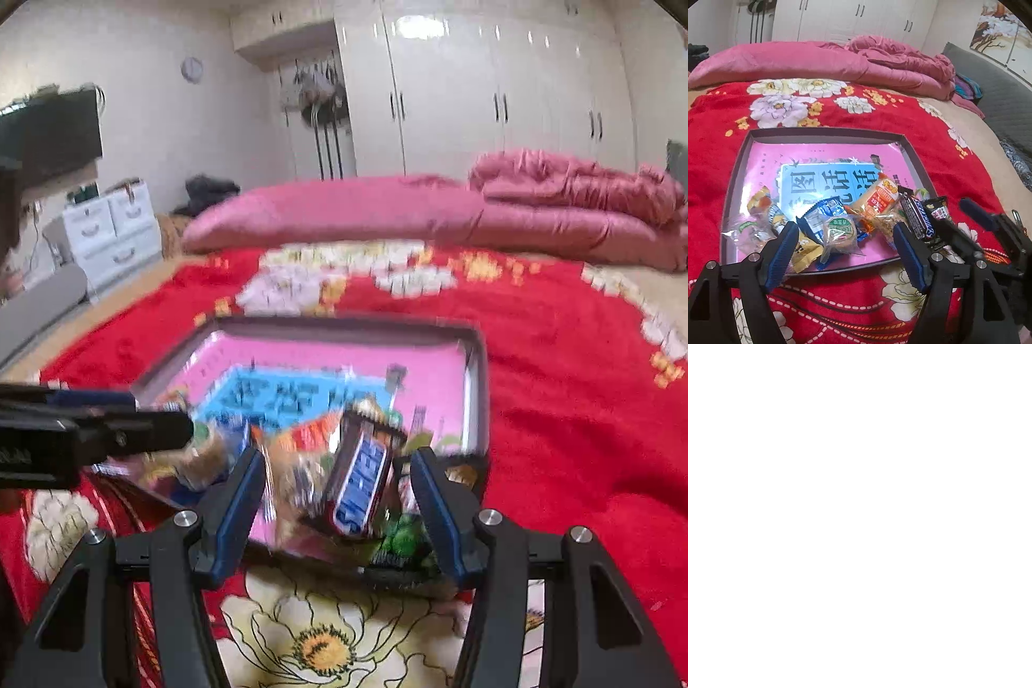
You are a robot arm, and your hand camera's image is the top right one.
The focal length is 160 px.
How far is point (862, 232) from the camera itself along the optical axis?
7.37 inches

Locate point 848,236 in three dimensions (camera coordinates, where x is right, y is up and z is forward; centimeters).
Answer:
(-1.0, -6.3, 15.0)

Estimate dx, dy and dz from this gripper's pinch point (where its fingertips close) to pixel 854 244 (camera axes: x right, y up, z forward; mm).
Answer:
(5, -29, 20)

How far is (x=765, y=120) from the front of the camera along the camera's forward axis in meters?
0.295

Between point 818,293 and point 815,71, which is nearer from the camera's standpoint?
point 818,293

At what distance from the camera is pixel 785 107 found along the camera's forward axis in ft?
1.083

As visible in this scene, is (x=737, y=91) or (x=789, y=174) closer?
(x=789, y=174)

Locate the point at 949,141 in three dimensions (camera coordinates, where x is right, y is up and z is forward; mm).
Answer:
(268, 95, 433)

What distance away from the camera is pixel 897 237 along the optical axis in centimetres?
10.7

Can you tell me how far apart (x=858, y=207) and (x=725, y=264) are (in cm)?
17.9

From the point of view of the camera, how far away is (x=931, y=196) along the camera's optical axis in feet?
0.848

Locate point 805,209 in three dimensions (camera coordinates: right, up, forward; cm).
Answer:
(-7.3, -5.0, 20.5)

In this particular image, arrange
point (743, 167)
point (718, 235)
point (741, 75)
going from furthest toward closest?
point (741, 75) > point (743, 167) > point (718, 235)

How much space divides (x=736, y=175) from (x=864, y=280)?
223 mm

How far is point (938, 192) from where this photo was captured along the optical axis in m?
0.296

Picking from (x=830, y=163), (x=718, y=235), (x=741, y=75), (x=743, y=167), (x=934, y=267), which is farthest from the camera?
(x=741, y=75)

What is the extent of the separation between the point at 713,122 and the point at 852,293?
17.01 inches

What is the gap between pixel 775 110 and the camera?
31.9cm

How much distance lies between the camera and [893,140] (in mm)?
335

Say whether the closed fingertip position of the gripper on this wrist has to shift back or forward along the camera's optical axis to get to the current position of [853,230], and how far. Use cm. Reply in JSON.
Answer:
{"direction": "forward", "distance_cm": 2.8}

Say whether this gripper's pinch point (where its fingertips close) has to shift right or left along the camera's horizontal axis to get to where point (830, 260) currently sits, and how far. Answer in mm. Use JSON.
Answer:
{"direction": "left", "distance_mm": 23}

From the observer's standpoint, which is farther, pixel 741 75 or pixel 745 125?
pixel 741 75

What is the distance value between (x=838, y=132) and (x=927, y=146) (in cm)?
21.4

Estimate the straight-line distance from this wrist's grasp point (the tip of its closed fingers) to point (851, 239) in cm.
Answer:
3.1

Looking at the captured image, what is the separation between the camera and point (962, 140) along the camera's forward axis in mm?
451

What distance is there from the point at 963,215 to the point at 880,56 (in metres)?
0.697

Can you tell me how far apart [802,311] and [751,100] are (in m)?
0.445
